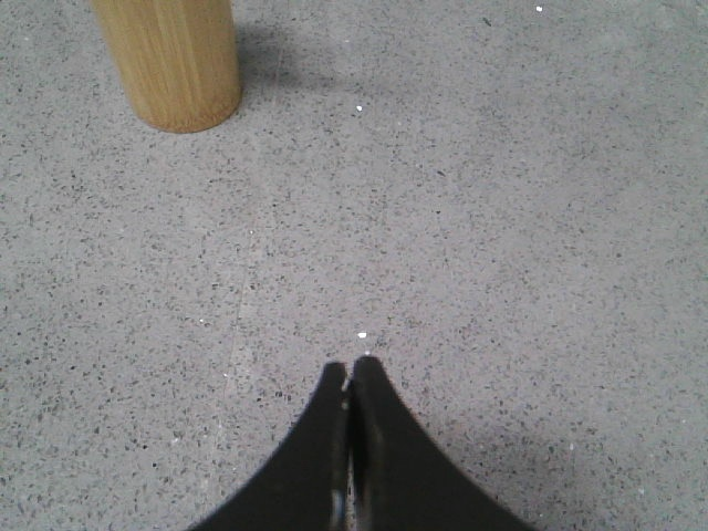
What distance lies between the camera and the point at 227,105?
0.376m

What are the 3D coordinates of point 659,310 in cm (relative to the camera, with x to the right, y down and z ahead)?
(18.8, 3.5, 33.3)

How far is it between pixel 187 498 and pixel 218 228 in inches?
6.04

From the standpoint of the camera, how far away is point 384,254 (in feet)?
1.113

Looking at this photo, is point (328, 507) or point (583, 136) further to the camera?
point (583, 136)

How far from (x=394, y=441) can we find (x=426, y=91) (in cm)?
37.2

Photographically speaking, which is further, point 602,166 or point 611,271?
point 602,166

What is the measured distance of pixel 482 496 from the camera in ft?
0.225

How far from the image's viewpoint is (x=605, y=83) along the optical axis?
0.437 m

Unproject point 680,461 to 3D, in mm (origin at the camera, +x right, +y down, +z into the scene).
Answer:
(173, 109, 287)

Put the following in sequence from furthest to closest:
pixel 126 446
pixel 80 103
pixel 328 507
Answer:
pixel 80 103
pixel 126 446
pixel 328 507

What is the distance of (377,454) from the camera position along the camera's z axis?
79 mm

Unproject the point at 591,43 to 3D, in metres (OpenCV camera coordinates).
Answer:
(0.202, -0.175, 0.461)

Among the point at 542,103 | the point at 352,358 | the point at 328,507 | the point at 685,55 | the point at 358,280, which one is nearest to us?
the point at 328,507

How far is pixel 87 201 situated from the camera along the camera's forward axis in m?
0.342

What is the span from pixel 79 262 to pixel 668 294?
0.356 meters

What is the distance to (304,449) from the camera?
0.080 metres

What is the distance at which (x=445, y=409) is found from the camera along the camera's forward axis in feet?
0.959

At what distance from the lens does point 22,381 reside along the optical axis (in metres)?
0.283

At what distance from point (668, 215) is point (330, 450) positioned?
1.211 ft

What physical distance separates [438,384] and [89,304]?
20.0 centimetres

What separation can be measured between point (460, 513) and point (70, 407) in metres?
0.268

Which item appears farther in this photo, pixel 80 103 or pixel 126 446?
pixel 80 103
